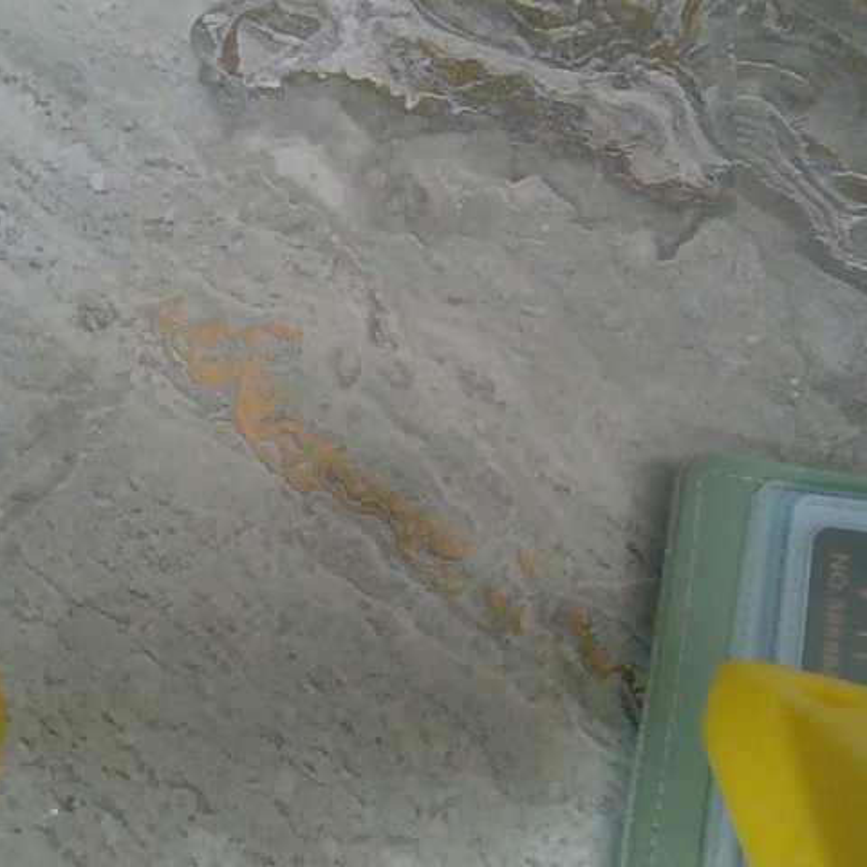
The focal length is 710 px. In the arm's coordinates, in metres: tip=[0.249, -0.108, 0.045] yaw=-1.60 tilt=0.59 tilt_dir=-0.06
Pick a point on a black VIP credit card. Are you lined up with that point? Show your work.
Black VIP credit card: pixel (857, 642)
Spot straight below the gripper: (346, 659)
Error right in the picture ≈ 0.083 m
Error up in the picture ≈ 0.004 m
Picture right, in the arm's axes = (cos(yaw), sin(yaw)) = (cos(-1.60), sin(-1.60)) = (-0.029, -1.000)
Picture up, in the arm's axes = (-sin(yaw), cos(yaw)) = (1.000, -0.029)
Move = error right · picture right + error up · picture up = 0.083 · (-0.029, -1.000) + 0.004 · (1.000, -0.029) = (0.002, -0.083) m
Target = tip + move = (0.249, -0.108) + (0.002, -0.083) = (0.251, -0.191) m
Distance to move = √(0.002² + (-0.083)²) = 0.083 m
Lined up (within 0.02 m)? 0.083 ≥ 0.02, so no
